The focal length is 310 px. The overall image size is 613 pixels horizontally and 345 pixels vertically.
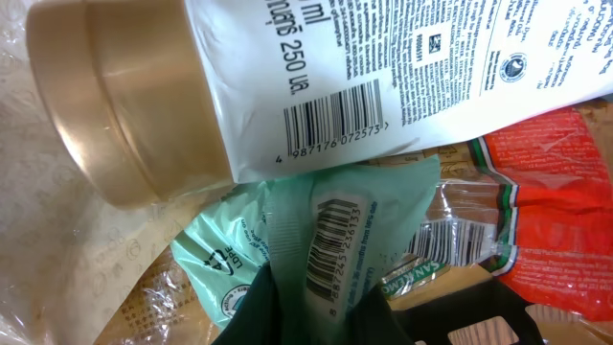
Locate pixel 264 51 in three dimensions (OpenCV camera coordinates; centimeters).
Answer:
(-0.9, -2.4, 6.2)

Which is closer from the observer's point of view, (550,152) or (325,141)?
(325,141)

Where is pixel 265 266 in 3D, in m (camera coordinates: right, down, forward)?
(-0.012, 0.027, 0.088)

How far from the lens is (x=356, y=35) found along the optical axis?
65mm

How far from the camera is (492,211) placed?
0.091 metres

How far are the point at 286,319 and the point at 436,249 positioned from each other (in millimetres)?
49

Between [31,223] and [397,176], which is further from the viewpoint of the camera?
[31,223]

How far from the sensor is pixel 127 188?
0.068m

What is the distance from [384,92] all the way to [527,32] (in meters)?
0.041

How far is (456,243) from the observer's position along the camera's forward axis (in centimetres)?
9.2

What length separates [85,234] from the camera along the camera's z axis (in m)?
0.102

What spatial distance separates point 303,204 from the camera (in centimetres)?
8.1

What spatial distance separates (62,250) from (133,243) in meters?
0.025

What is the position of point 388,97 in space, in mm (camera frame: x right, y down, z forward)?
(19, -18, 74)

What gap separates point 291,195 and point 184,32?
4.4 cm

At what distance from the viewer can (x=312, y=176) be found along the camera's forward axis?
83 mm

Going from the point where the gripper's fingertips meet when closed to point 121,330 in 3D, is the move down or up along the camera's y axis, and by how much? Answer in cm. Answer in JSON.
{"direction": "down", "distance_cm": 2.3}

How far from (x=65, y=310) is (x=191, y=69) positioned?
0.096 m

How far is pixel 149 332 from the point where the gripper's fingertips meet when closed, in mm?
66

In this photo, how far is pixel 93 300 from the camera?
102 mm

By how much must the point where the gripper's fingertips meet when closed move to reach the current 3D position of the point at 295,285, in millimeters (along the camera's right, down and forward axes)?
(-2, -6, -19)

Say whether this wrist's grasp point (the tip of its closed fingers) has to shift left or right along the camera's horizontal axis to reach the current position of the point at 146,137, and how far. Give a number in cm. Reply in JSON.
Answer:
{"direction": "left", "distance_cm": 3.2}

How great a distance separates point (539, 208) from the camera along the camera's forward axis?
0.294ft
